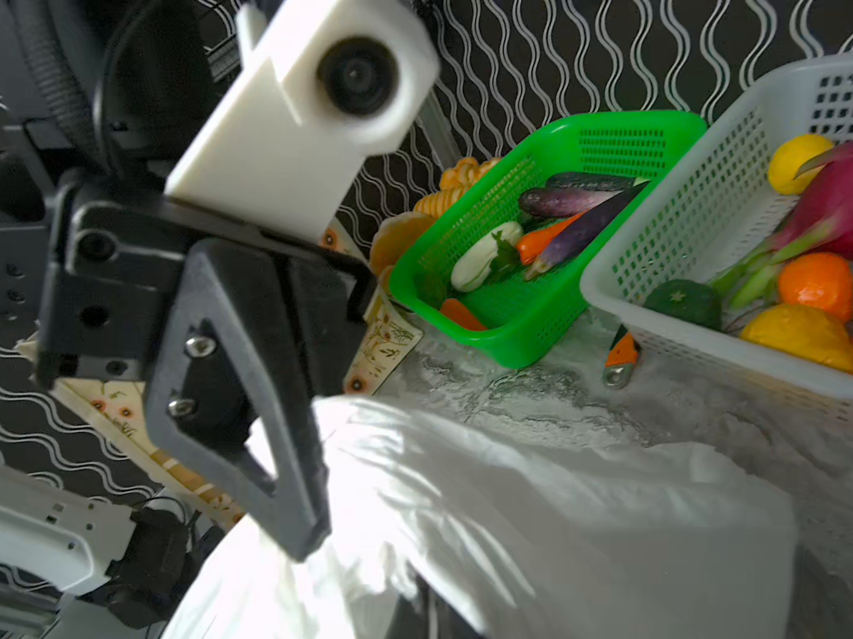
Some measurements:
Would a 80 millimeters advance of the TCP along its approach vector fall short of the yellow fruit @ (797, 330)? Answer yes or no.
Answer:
Yes.
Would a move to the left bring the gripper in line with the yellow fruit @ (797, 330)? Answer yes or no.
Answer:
No.
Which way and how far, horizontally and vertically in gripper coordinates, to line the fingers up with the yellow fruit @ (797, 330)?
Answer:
Right by 258 millimeters, then down by 27 millimeters.
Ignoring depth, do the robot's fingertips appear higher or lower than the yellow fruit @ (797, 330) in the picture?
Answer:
Lower.
